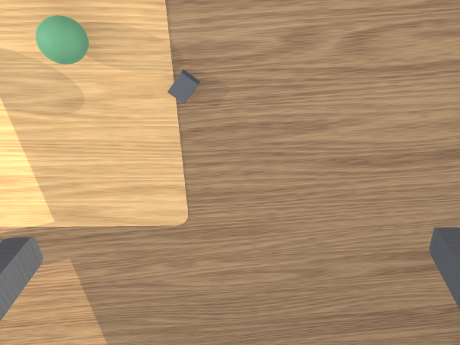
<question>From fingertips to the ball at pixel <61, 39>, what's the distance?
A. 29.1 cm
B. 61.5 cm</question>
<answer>A</answer>
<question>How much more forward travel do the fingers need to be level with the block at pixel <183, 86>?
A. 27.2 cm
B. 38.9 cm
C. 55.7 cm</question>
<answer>A</answer>
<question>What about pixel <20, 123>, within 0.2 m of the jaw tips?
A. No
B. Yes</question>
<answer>A</answer>
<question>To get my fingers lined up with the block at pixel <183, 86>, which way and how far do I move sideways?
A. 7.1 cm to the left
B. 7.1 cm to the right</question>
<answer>A</answer>
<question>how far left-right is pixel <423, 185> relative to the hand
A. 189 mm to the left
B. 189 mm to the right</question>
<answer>B</answer>
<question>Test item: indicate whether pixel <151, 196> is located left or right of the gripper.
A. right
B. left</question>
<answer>B</answer>
